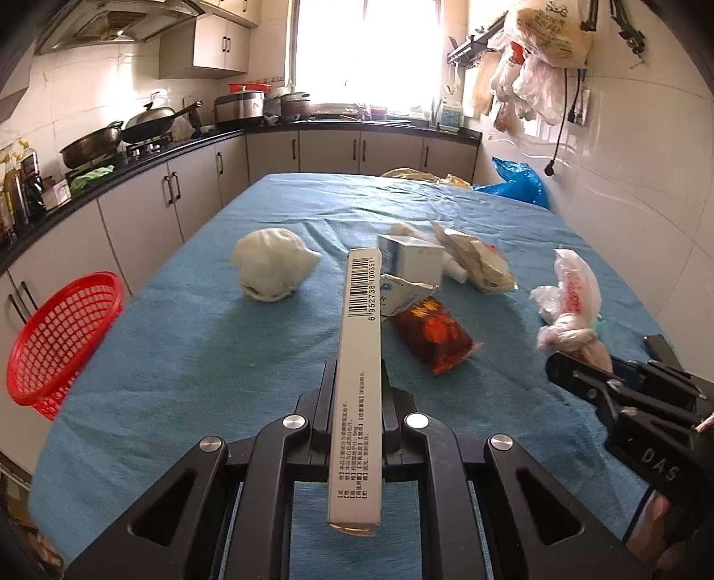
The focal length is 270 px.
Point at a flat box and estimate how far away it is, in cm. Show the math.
Position in the image: (359, 356)
Edge pixels: (334, 390), (381, 391)
Size in pixels = √((381 - 334)² + (391 - 390)²) = 47 px
Real size ≈ 1.4 cm
Distance from the camera = focal length · real size / size in pixels = 270 · 1.4 / 47 = 8.0 cm
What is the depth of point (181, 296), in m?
0.218
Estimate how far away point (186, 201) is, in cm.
101.9
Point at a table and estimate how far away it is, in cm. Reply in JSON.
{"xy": [179, 356], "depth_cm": 16.7}
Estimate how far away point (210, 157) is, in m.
1.117
